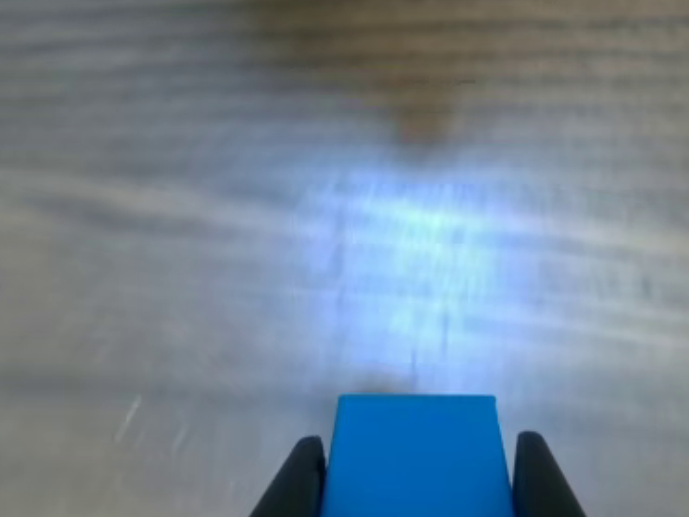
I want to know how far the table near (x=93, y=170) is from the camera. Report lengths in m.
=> Approx. 0.194 m
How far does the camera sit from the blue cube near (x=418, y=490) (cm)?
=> Approx. 7.7 cm
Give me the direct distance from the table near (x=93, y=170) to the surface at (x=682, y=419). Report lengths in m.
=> Approx. 0.213 m
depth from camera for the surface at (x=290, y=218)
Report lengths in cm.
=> Approx. 19.2 cm
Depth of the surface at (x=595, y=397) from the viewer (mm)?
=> Approx. 204 mm
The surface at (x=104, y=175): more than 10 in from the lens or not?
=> No
